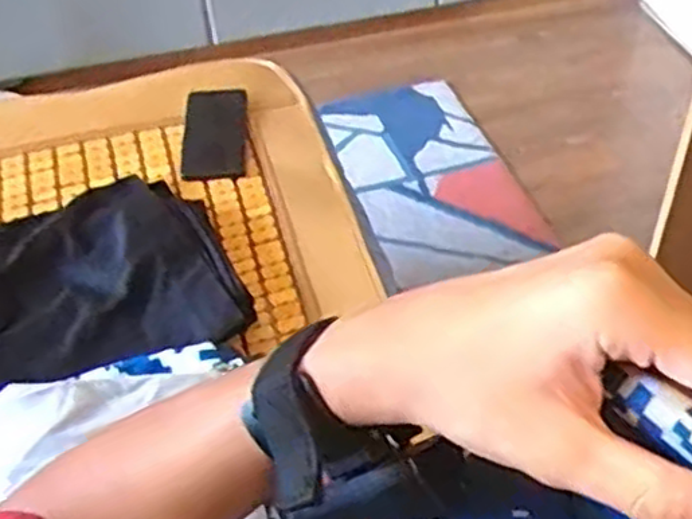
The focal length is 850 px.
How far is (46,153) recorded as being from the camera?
1.058 m

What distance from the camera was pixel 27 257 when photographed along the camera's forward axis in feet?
2.955

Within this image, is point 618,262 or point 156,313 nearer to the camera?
point 618,262

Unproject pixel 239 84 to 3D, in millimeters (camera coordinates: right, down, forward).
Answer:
(-138, -229, 1119)

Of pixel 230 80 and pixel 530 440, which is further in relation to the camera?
pixel 230 80

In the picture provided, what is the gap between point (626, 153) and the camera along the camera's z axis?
78.68 inches

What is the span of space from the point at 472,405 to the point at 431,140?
5.429 ft

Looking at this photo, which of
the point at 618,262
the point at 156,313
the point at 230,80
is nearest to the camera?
the point at 618,262

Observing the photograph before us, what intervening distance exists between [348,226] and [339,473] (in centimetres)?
76.7

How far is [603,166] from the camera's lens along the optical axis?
78.08 inches

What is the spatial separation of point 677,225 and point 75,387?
0.477 meters

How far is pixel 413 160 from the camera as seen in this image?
1878 millimetres

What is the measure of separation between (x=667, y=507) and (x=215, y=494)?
193mm

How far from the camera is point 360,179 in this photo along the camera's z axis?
187.1cm

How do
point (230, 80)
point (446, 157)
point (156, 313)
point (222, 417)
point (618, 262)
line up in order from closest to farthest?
point (618, 262), point (222, 417), point (156, 313), point (230, 80), point (446, 157)

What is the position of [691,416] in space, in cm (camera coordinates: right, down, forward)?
(10.6, 4.8, 26.0)

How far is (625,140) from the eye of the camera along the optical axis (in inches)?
79.17

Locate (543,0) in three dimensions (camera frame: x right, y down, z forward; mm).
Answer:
(541, -709, 2325)

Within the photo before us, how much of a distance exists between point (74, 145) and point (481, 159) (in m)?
1.042

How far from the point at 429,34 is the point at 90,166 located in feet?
4.574

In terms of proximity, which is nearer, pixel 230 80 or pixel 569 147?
pixel 230 80

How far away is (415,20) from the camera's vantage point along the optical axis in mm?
2287

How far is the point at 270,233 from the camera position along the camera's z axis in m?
0.951
